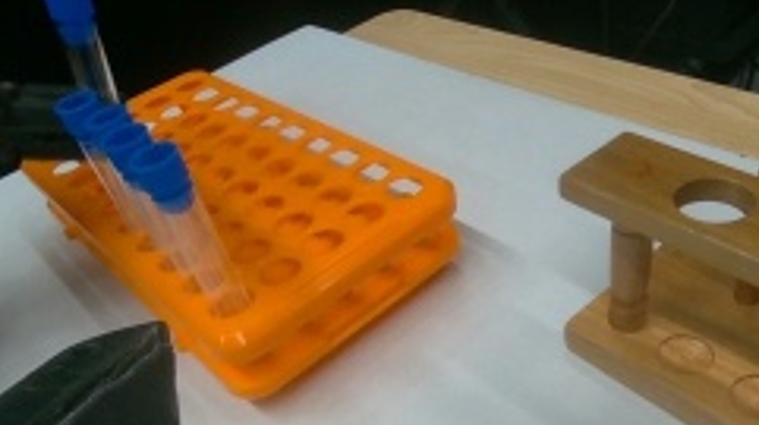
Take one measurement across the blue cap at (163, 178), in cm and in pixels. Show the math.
Physical size: about 2.2 cm
Endpoints: (148, 148), (179, 210)
Size in the image = sqrt((179 - 148)^2 + (210 - 148)^2) = 69 px
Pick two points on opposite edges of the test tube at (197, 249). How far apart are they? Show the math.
Physical size: about 6.6 cm
Endpoints: (148, 148), (228, 313)
Size in the image = sqrt((228 - 148)^2 + (313 - 148)^2) = 183 px
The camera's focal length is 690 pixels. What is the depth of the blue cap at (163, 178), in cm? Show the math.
Depth = focal length * physical size / size in the image = 690 * 2.2 / 69 = 22.0 cm
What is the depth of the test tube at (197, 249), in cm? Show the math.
Depth = focal length * physical size / size in the image = 690 * 6.6 / 183 = 24.9 cm
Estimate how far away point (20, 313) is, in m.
0.362
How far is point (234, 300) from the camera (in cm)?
25.6
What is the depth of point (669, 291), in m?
0.275
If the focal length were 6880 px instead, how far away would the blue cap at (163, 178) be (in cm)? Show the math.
Depth = focal length * physical size / size in the image = 6880 * 2.2 / 69 = 219.4 cm
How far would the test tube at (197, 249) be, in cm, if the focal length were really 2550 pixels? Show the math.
Depth = focal length * physical size / size in the image = 2550 * 6.6 / 183 = 92.0 cm
